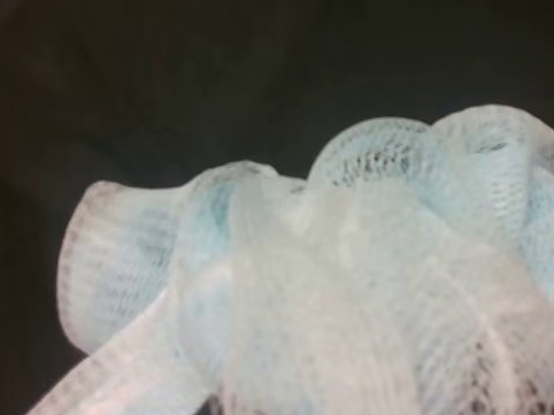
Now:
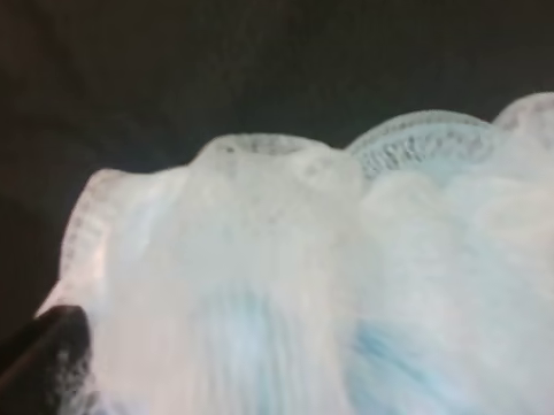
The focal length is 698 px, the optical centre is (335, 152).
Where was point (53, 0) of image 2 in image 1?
[84, 29]
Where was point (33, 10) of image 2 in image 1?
[66, 36]
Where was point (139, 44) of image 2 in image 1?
[156, 71]
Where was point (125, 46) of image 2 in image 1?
[144, 72]
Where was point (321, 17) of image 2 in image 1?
[316, 58]
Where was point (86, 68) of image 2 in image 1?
[108, 89]
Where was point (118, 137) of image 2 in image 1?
[132, 150]
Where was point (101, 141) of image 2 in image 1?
[116, 154]
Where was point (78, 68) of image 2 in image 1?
[101, 88]
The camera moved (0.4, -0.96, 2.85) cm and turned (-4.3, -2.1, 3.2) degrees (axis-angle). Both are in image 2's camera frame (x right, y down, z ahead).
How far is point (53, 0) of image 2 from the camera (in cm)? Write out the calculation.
Same point in image 1: (84, 29)
Lens distortion: small
Corrected for the turn = (84, 29) rotated by (4.3, 2.1, -3.2) degrees = (101, -10)
Shift in x = 101 - 53 = 48 px
Pixels from centre = 101 - 335 = -234 px
Depth = (focal length * move right - pixels from centre * move ahead) / shift = (698 * 0.4 - (-234) * 2.85) / 48 = (279.2 - (-666.9)) / 48 = 946.1 / 48 = 19.7 cm
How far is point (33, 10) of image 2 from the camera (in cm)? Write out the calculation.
Same point in image 1: (66, 36)
Lens distortion: small
Corrected for the turn = (66, 36) rotated by (4.3, 2.1, -3.2) degrees = (84, -2)
Shift in x = 84 - 33 = 51 px
Pixels from centre = 84 - 335 = -251 px
Depth = (focal length * move right - pixels from centre * move ahead) / shift = (698 * 0.4 - (-251) * 2.85) / 51 = (279.2 - (-715.35)) / 51 = 994.55 / 51 = 19.5 cm
